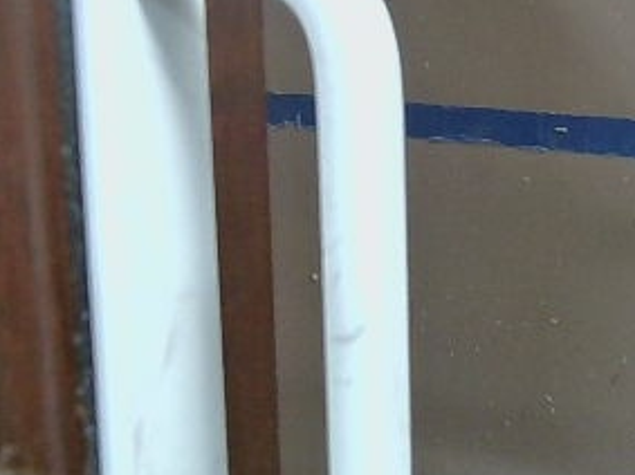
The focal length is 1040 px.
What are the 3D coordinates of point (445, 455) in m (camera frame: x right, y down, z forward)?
(0.036, 0.062, 0.298)

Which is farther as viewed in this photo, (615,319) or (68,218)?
(615,319)

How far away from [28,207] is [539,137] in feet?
0.568

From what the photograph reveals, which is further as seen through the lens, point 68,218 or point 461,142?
point 461,142

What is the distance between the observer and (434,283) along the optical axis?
29.0 centimetres

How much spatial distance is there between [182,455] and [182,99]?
0.048 m

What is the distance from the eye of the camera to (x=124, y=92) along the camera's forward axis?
130 mm

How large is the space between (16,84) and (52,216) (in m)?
0.016

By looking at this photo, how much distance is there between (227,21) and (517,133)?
0.413ft

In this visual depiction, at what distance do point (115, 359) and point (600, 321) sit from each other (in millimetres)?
167

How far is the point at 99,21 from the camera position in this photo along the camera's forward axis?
0.412ft

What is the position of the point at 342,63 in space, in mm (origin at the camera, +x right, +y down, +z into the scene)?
(3, -21, 125)

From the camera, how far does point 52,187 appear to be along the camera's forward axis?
125 millimetres

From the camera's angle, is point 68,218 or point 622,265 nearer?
point 68,218

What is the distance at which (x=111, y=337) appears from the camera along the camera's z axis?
132 millimetres

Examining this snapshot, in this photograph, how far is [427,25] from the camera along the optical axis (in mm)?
277

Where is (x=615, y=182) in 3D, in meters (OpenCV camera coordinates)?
(0.076, -0.014, 0.259)

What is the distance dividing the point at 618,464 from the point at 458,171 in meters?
0.088

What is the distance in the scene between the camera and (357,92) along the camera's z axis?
12.5cm

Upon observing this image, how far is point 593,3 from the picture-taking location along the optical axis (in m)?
0.254

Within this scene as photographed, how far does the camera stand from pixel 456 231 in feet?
0.931
